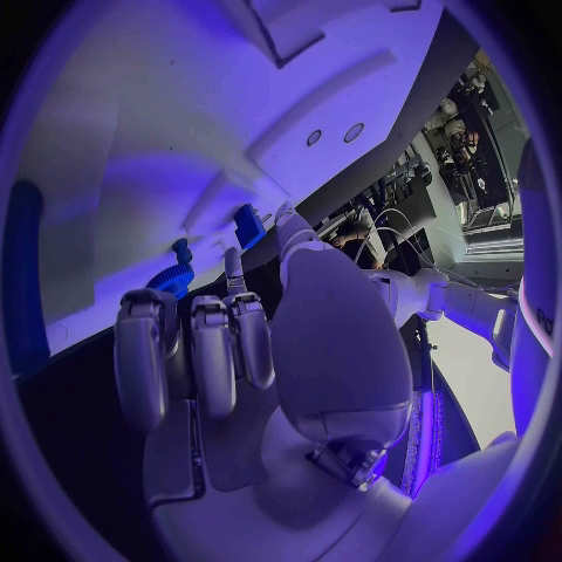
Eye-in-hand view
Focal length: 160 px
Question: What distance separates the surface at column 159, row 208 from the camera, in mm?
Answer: 75 millimeters

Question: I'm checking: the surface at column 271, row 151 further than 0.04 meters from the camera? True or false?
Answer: true

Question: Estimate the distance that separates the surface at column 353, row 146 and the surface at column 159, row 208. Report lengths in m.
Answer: 0.180 meters

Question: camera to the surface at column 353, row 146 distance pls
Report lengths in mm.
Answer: 133 millimeters

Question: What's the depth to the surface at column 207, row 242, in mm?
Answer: 160 millimeters

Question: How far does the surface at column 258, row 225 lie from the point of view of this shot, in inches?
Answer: 4.9 inches

